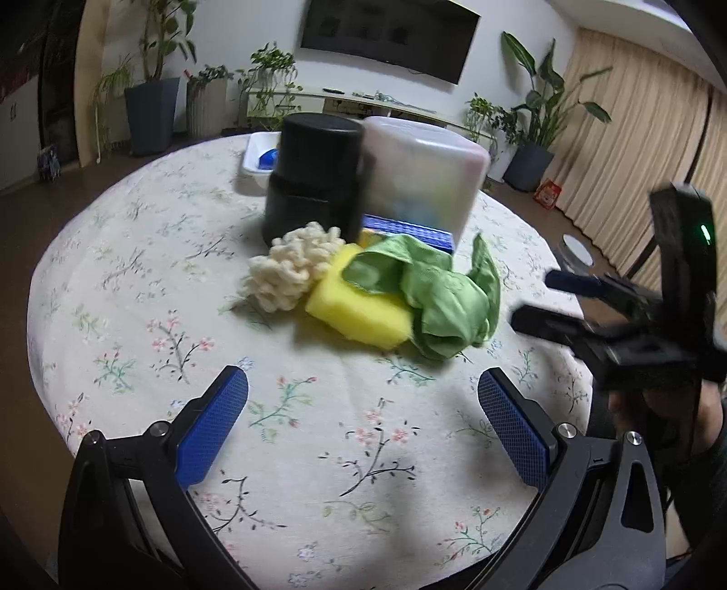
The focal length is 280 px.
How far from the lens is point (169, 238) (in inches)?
8.70

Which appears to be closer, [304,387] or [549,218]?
[304,387]

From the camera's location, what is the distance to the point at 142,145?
1287 mm

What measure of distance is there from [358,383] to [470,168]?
0.19 m

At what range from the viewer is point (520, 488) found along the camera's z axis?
12.7 cm

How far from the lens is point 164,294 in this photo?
0.18 meters

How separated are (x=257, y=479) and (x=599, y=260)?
289.8cm

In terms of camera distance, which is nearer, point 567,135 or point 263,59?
point 263,59

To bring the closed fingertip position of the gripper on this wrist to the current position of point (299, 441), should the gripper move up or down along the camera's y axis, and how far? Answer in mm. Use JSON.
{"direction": "down", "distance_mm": 48}

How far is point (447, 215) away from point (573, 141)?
3190 millimetres

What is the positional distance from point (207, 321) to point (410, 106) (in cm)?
232.1

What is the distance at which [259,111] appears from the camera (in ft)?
4.71

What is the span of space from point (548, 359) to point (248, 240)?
305mm

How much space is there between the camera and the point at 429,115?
5.934 ft

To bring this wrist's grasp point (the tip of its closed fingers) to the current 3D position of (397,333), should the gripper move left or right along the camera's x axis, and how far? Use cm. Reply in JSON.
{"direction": "right", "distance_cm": 2.4}

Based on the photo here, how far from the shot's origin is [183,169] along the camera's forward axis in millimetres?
324

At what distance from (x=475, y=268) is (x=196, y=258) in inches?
8.84

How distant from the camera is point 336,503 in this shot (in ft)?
0.37

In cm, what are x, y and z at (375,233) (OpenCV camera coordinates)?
(1.0, -4.1, 20.1)

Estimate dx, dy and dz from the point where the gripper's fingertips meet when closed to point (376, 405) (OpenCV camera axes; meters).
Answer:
(0.010, 0.035, 0.030)

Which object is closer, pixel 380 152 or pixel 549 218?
pixel 380 152

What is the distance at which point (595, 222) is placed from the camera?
2003mm

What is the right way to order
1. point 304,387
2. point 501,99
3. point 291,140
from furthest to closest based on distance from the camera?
point 501,99 → point 291,140 → point 304,387

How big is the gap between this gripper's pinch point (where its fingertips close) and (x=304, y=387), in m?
0.05

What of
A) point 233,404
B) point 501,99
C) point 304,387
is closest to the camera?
point 233,404

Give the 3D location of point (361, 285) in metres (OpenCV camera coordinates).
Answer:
(0.000, -0.003, 0.172)

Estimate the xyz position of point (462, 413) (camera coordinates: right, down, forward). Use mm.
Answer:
(68, 83, 167)
